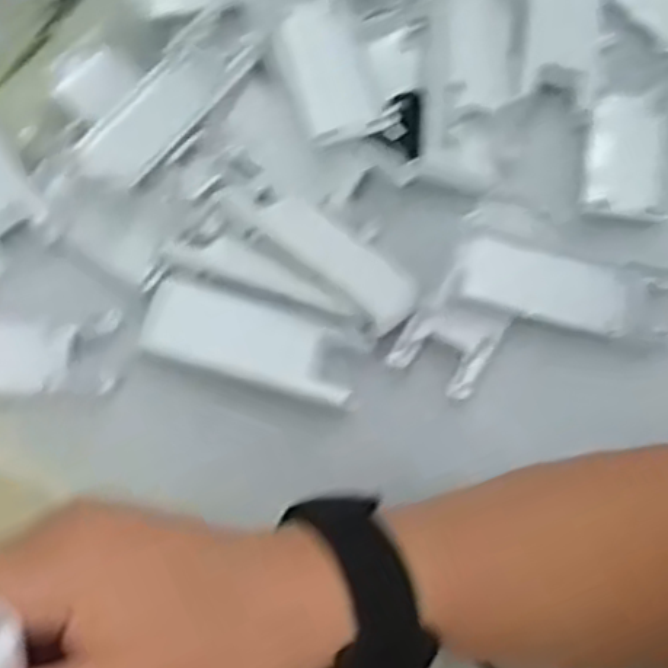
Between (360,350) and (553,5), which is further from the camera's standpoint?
(553,5)

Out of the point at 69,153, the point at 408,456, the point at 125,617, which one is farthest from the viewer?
the point at 69,153

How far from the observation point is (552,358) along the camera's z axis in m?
0.448

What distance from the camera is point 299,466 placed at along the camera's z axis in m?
0.440

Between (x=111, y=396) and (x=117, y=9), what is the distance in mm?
202

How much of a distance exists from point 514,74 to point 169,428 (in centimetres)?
23.9

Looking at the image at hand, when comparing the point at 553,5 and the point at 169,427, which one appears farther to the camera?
the point at 553,5

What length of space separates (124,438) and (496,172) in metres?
0.214

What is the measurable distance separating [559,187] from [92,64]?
235mm

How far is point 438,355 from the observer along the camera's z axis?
0.451m

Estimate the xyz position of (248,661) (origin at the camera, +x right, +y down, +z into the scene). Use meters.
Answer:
(-0.024, 0.092, 0.285)

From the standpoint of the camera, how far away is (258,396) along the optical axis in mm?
449

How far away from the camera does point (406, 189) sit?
1.585 ft

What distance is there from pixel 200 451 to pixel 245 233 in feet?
0.331

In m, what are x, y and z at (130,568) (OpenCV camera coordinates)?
(-0.055, 0.063, 0.272)

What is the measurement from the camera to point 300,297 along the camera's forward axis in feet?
1.477

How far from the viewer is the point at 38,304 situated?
46.9 centimetres

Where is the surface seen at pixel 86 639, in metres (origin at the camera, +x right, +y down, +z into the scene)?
(-0.065, 0.080, 0.264)

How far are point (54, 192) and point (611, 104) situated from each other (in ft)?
0.889

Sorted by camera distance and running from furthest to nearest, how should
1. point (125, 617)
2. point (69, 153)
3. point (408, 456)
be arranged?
point (69, 153), point (408, 456), point (125, 617)

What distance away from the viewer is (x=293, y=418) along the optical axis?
0.445 metres

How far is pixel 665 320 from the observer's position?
0.450m

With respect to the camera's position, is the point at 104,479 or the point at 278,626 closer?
the point at 278,626
